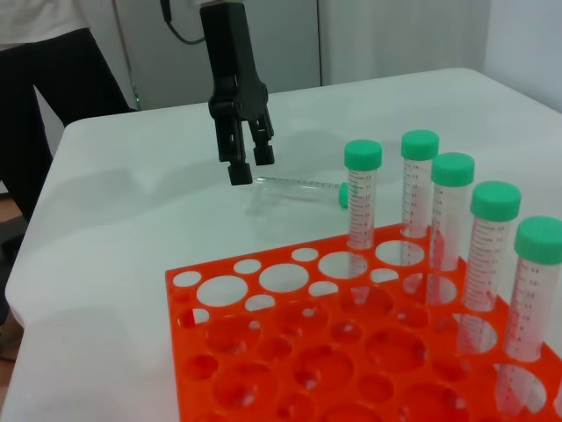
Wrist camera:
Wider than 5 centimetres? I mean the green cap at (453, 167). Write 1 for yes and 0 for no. 0
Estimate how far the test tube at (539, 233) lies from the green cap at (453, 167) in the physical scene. 7.0 centimetres
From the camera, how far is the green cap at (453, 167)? 28.4 centimetres
